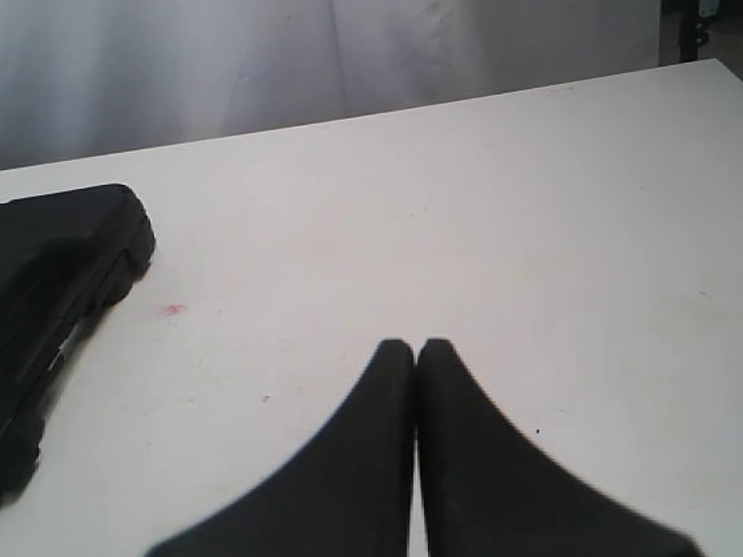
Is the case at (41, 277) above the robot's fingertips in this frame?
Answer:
Yes.
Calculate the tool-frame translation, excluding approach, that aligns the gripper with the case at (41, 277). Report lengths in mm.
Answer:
Shift 243 millimetres to the left and 104 millimetres down.
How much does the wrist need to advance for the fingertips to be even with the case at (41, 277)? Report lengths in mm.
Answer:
310 millimetres in the pointing direction.
